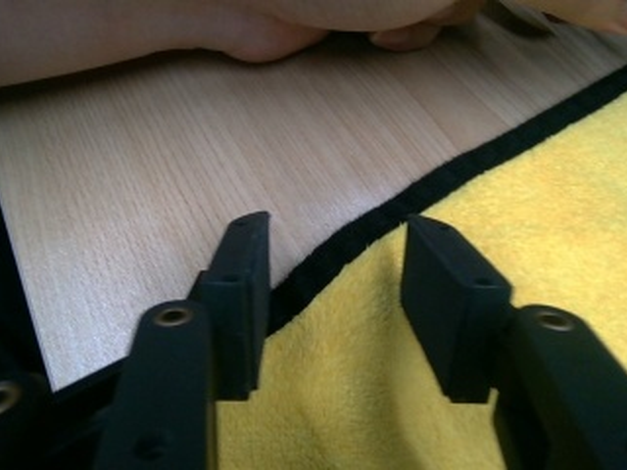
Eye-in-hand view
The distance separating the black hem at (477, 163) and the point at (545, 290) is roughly 45mm.
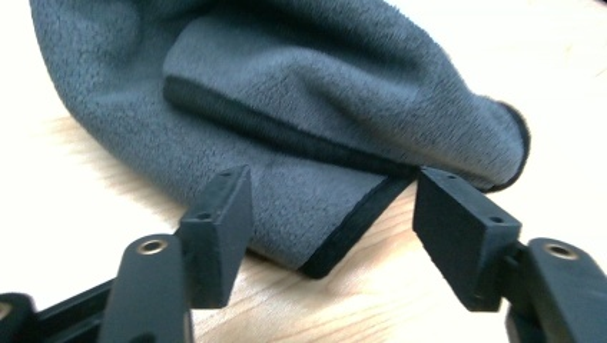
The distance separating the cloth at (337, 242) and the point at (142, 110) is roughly 96mm.
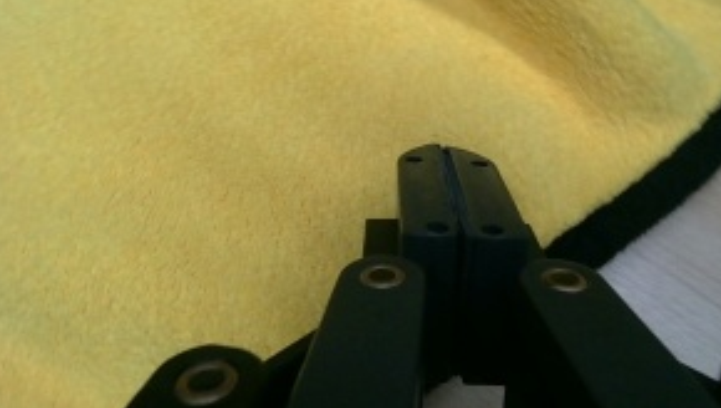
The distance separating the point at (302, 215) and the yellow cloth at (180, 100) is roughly 34mm.
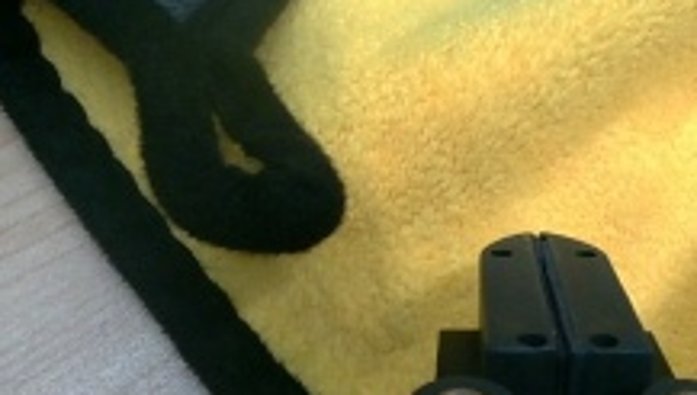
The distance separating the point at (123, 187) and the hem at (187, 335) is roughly 23mm.
